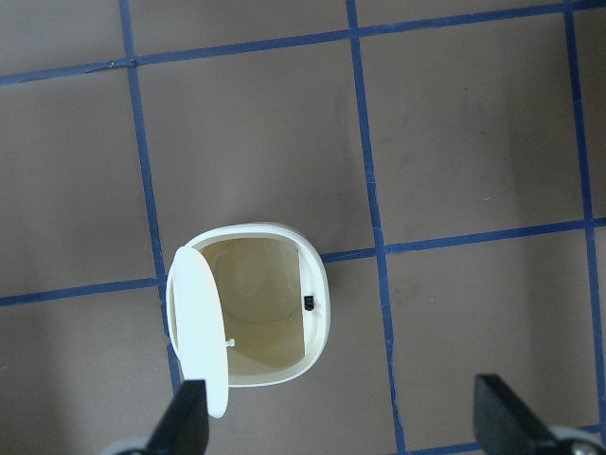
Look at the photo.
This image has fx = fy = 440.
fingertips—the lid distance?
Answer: approx. 21.8 cm
